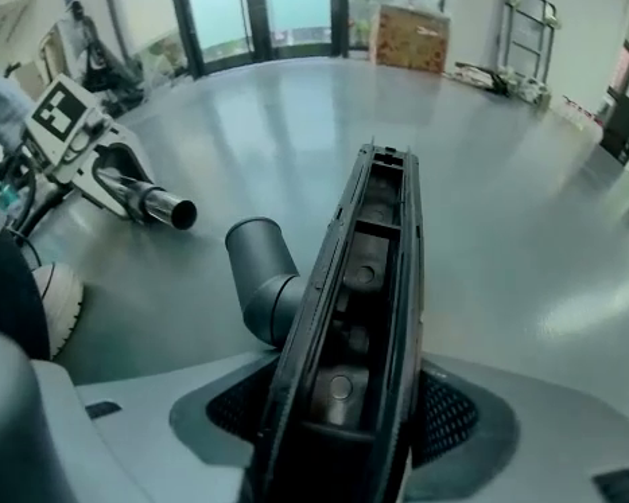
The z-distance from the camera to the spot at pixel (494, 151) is 32 centimetres.
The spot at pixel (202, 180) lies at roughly 30 centimetres from the camera.
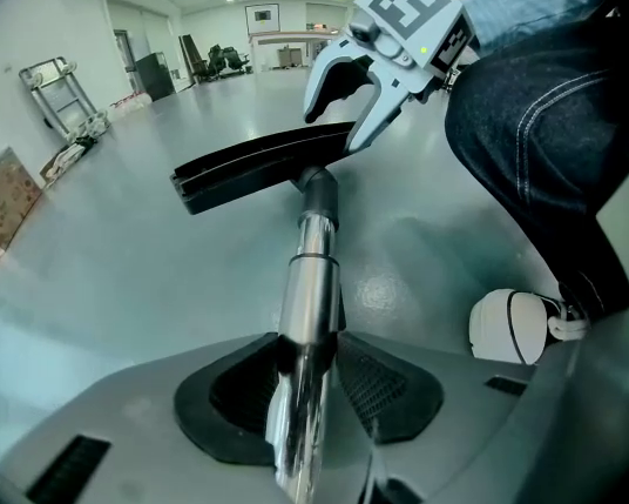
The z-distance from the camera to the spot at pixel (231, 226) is 21 centimetres.
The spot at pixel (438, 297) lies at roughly 18 centimetres from the camera.
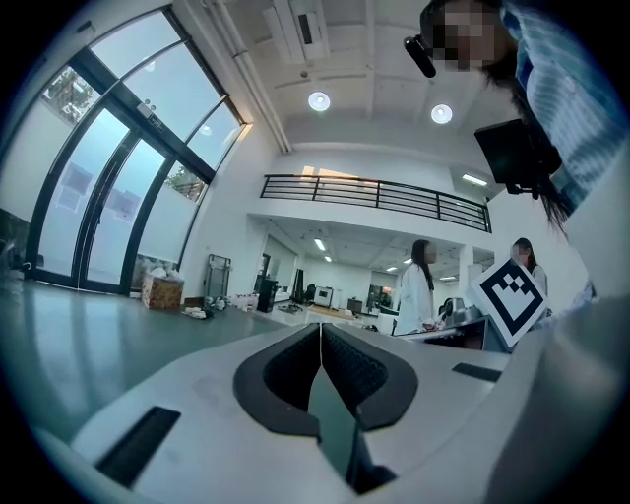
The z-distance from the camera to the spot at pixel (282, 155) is 417 centimetres.
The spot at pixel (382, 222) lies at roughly 285 centimetres from the camera.
